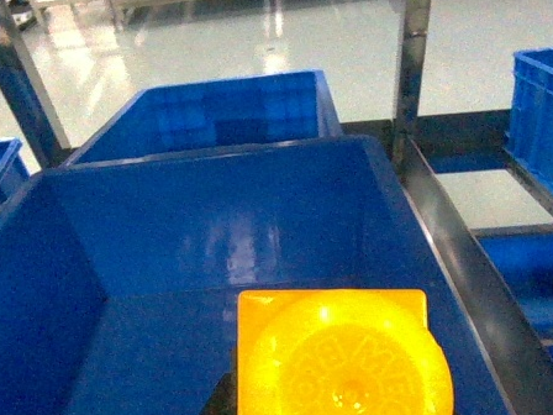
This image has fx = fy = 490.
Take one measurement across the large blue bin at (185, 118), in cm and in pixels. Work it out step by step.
Real span ~ 33.7 cm
Edge pixels: (103, 127), (332, 102)
Span in pixels = sqrt((332 - 103)**2 + (127 - 102)**2) = 230 px
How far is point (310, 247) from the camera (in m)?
0.558
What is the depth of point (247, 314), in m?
0.079
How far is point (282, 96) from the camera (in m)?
0.896
